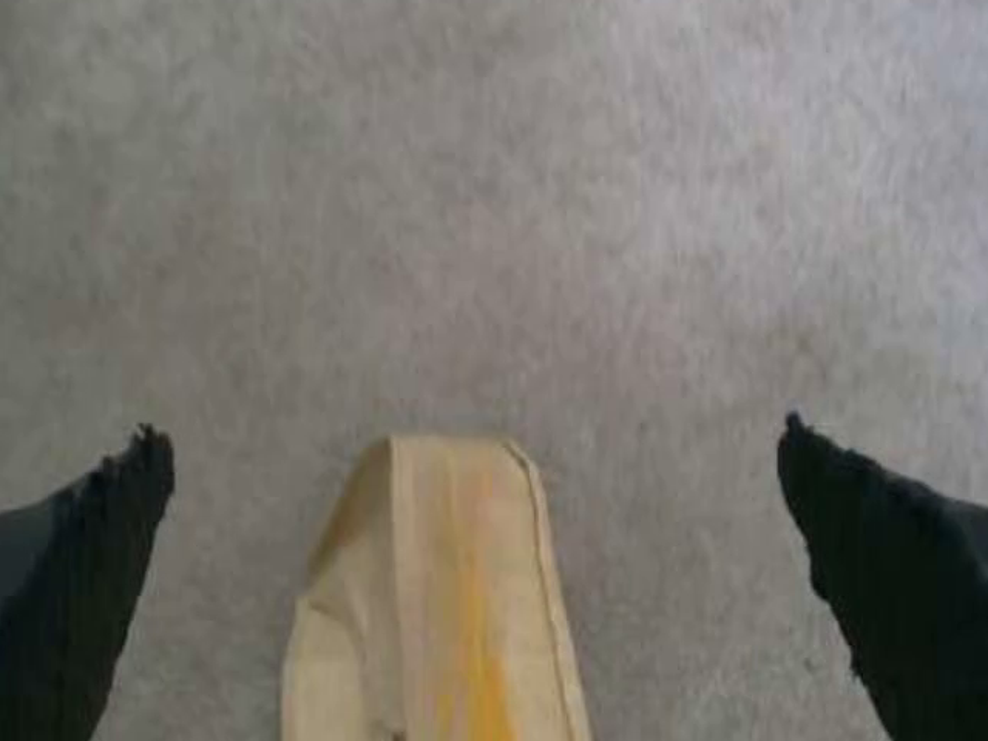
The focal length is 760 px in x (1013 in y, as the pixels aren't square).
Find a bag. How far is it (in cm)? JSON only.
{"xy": [445, 709], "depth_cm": 24.3}
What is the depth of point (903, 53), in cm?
47.6
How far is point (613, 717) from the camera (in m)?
0.30
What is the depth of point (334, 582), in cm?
31.2
